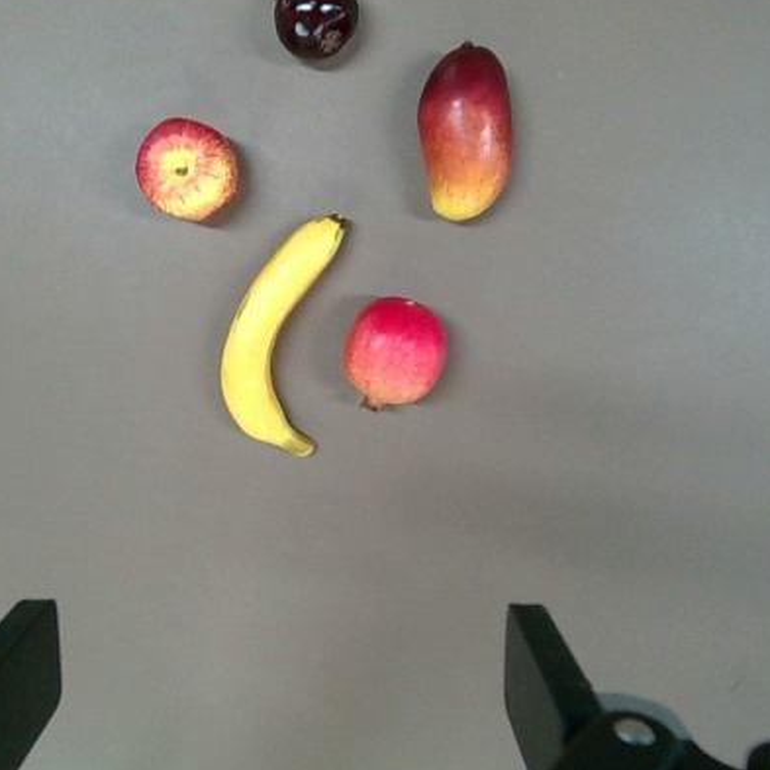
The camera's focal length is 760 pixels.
Lining up with the fruit group located at (465, 102) — what's the left/right and up/down move for the gripper? Measure in centimetres. Round it. Use a full sentence.
=> For a straight-on approach to the fruit group located at (465, 102), shift the end effector 10 cm to the right and 21 cm up.
Project the fingertip-to-fruit group located at (465, 102) vector onto the approach axis: how long is it? Measure in centimetres. Round it. Use a full sentence.
=> The fingertips would draw even with the fruit group located at (465, 102) after a forward move of 38 cm.
Say whether the arm needs to shift left or right to align with the banana located at (251, 398). Use a full sentence.
=> The banana located at (251, 398) is positioned to the gripper's left.
How far forward is the banana located at (251, 398), measured from the fingertips along where the gripper points? Measure in centimetres. Round it. Use a full sentence.
=> Along the tool axis, the banana located at (251, 398) sits beyond the tool tip by 43 cm.
